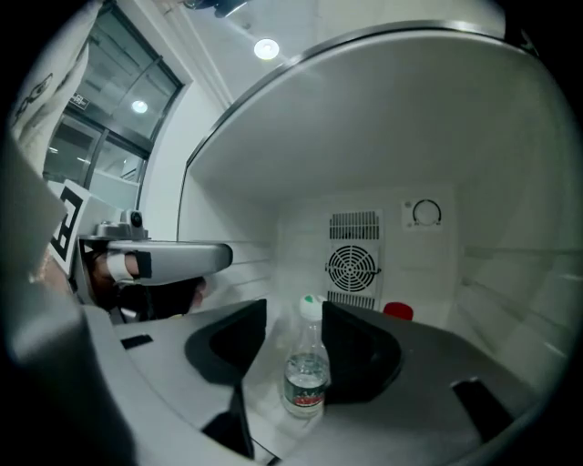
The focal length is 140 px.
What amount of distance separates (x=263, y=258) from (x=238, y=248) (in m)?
0.069

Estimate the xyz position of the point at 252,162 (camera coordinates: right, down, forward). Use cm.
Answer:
(-5.1, -8.8, 15.4)

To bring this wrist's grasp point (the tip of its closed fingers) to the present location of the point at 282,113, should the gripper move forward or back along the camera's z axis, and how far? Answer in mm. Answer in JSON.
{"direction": "back", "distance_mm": 20}

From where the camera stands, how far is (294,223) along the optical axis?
0.997 feet

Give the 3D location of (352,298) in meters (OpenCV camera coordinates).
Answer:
(0.103, 0.116, 0.218)

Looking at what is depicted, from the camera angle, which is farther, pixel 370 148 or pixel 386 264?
pixel 386 264

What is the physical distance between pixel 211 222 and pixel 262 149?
14.5 cm

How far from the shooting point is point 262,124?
9.7 cm

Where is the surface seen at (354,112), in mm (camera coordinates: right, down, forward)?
(47, -94, 79)

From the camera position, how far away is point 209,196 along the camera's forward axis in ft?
0.654

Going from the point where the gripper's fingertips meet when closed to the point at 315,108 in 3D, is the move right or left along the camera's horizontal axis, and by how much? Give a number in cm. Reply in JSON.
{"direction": "right", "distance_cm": 2.3}

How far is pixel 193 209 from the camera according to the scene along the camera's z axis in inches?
7.11

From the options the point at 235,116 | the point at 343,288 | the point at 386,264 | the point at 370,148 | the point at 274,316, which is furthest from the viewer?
the point at 274,316

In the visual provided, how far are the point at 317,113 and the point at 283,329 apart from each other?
405mm

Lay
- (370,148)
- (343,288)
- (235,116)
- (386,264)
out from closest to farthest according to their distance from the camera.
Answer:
1. (235,116)
2. (370,148)
3. (386,264)
4. (343,288)

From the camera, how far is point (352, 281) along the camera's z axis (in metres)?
0.217

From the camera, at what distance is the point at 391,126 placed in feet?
0.276

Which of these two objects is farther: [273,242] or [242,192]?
[273,242]

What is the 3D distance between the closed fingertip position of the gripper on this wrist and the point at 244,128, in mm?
153

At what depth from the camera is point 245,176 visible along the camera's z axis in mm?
185

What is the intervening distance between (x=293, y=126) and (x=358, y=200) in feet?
0.571

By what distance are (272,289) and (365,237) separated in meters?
0.243

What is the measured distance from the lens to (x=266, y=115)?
88 millimetres

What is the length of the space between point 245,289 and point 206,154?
0.801ft

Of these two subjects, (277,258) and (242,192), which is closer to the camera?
(242,192)

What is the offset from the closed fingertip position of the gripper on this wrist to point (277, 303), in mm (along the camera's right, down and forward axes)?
(-35, 124, 216)

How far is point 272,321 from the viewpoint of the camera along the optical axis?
31.4cm
